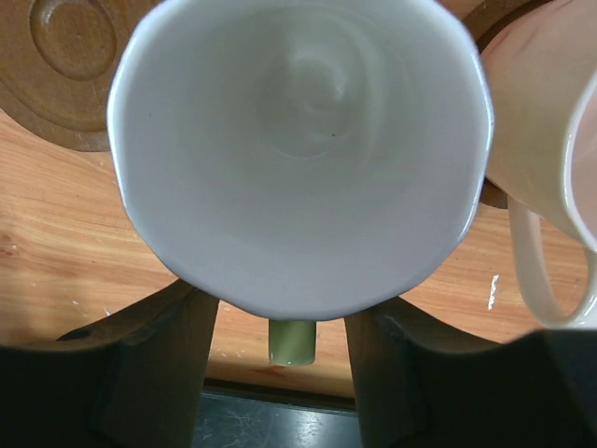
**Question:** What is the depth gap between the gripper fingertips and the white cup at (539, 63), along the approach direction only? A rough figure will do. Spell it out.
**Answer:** Three centimetres

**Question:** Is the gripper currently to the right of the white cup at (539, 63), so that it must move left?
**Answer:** No

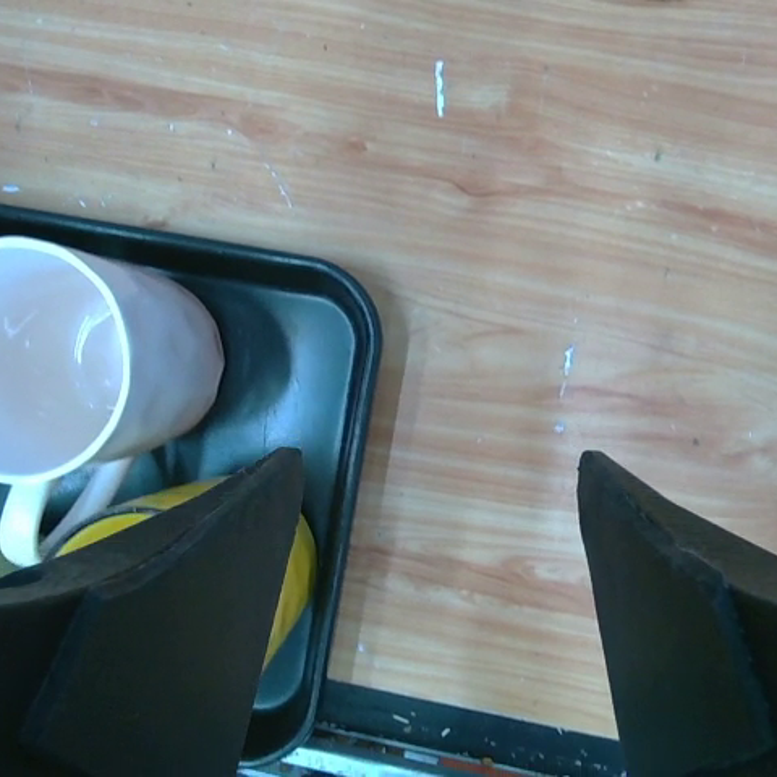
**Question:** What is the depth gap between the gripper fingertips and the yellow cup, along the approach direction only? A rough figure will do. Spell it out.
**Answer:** Three centimetres

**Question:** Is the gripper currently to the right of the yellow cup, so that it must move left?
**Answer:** Yes

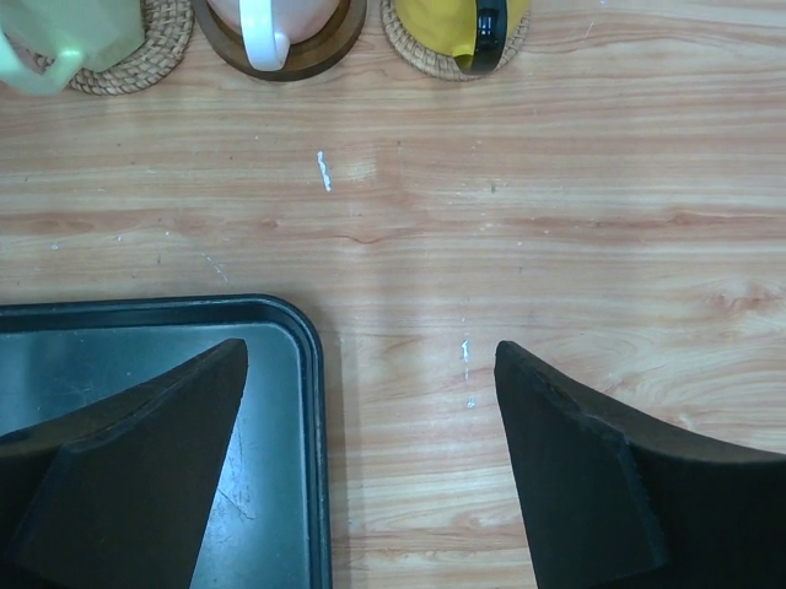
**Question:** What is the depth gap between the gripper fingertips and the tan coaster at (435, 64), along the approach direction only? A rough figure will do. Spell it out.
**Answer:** Twenty-two centimetres

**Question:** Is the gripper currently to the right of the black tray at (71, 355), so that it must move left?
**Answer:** Yes

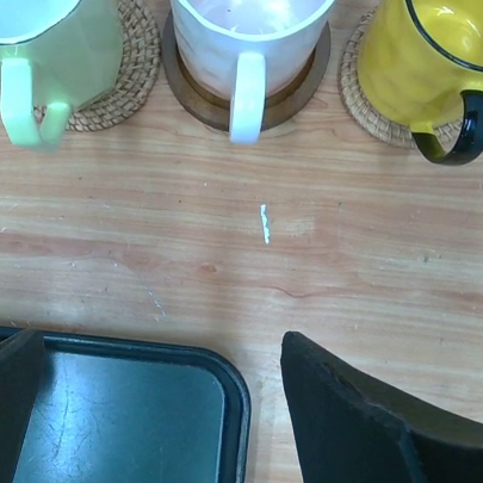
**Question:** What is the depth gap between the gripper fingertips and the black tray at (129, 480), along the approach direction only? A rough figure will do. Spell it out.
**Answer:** Two centimetres

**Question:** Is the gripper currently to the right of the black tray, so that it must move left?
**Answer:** Yes

